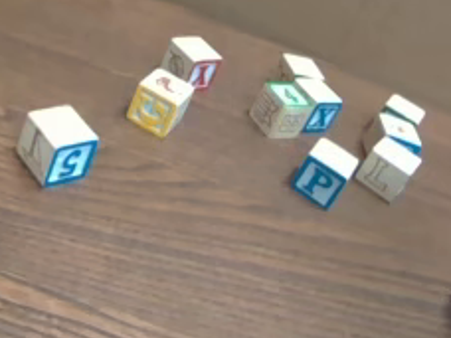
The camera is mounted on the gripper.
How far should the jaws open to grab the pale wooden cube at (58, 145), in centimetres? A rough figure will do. approximately 4cm
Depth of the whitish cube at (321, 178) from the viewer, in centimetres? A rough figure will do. approximately 42cm
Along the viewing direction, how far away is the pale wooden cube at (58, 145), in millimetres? approximately 340mm
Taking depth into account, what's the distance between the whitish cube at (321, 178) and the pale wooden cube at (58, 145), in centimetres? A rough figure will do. approximately 18cm
